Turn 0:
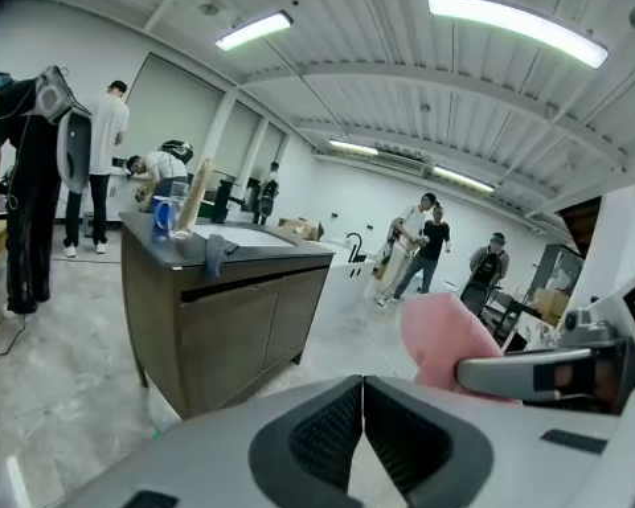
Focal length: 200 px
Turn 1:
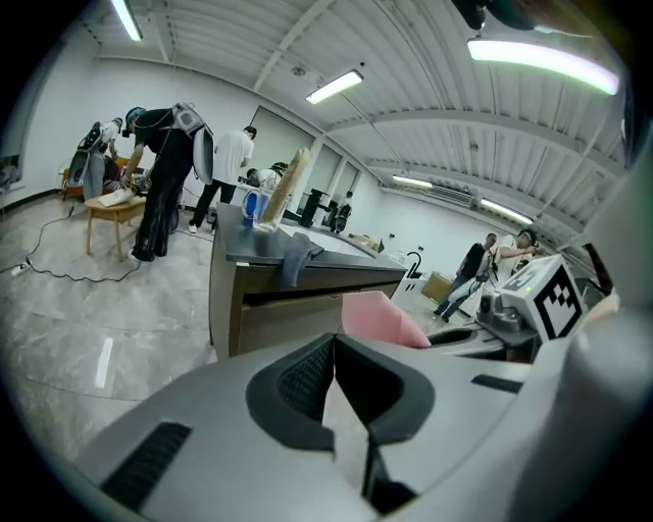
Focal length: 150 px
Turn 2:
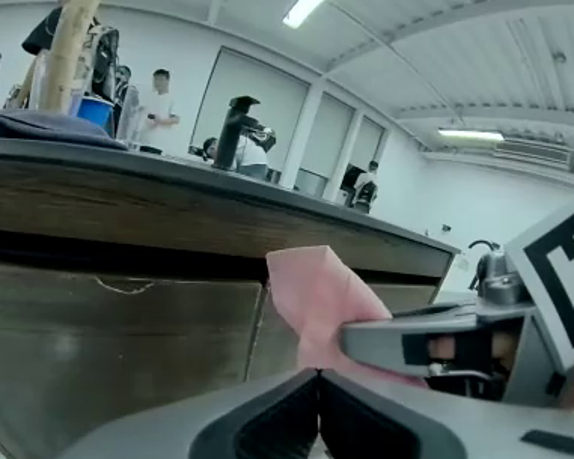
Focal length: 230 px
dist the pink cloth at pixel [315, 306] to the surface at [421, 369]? 0.09m.
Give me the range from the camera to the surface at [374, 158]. 4.41m.
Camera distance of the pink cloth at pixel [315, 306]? 0.18m.
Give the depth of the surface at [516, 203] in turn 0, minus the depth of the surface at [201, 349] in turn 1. 2.40m.
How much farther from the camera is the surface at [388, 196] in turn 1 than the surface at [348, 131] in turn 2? 1.07m.
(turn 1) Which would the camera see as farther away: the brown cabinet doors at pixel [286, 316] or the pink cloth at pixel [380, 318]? The brown cabinet doors.
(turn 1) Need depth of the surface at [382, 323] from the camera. 0.14m.
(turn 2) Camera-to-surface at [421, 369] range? 0.10m.
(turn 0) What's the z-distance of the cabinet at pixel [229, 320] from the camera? 0.54m.
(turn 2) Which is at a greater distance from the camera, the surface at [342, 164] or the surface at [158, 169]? The surface at [342, 164].
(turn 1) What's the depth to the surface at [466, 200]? 3.08m.
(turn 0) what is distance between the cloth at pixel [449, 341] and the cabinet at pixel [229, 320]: 0.55m.
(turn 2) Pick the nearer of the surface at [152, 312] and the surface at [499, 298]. The surface at [499, 298].
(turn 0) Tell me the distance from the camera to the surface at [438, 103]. 2.08m.
